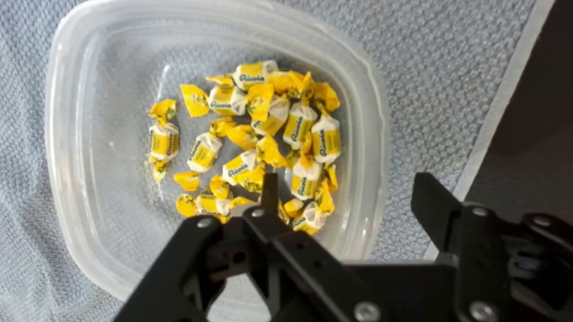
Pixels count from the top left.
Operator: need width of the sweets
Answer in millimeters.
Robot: 14 millimetres
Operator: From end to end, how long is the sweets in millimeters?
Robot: 24 millimetres
